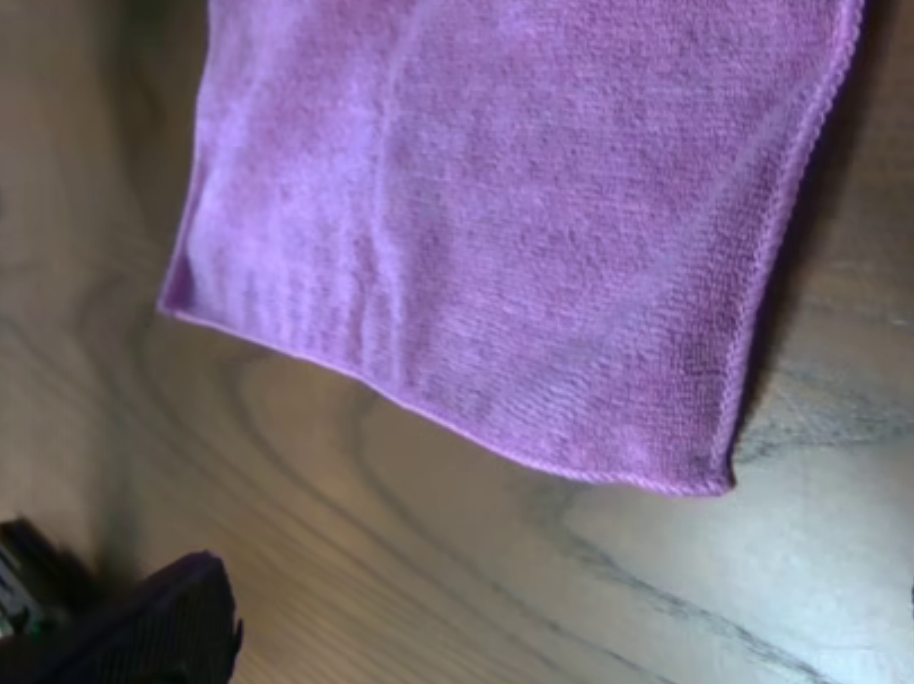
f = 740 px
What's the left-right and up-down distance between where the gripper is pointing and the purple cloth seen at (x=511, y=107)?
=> The planar move that aligns the end effector with the purple cloth is 14 mm left and 44 mm up.
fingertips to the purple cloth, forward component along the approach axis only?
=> Projected onto the approach axis, the distance from the fingertips to the purple cloth comes to 143 mm.
